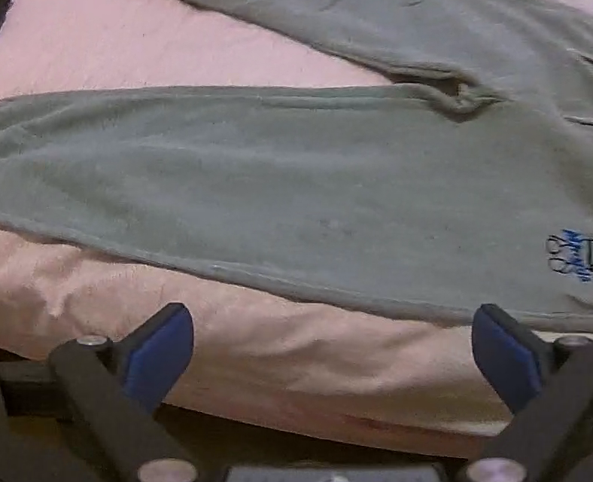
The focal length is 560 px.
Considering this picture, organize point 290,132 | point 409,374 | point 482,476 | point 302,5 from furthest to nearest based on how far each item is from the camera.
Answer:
point 302,5, point 290,132, point 409,374, point 482,476

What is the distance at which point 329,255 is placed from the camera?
18.13 inches

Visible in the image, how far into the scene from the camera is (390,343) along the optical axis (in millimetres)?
434

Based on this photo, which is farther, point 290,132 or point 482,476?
point 290,132

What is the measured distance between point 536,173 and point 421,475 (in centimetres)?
47.3

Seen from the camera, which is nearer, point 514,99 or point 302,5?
point 514,99

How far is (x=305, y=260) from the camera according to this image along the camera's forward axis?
0.459 meters

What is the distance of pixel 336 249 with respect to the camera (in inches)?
18.26

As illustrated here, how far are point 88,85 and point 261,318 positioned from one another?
0.344 metres

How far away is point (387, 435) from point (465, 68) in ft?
1.239

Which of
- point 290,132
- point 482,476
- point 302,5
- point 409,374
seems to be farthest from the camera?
point 302,5

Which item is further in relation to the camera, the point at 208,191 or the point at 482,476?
the point at 208,191

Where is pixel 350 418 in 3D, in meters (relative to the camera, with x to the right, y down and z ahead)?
(0.050, 0.172, 0.523)

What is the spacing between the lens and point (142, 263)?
1.531 feet

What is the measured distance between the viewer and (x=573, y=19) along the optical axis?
60.2 cm

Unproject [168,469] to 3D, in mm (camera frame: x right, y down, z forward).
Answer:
(-17, 30, 67)

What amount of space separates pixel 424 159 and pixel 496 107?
9.8cm

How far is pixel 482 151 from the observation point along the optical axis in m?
0.493

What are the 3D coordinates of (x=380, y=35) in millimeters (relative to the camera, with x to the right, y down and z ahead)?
(92, -230, 596)

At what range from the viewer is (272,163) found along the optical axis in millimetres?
506

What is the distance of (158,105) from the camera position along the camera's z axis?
55.1cm

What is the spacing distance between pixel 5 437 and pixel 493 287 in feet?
1.380

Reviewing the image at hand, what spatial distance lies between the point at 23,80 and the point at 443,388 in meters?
0.572
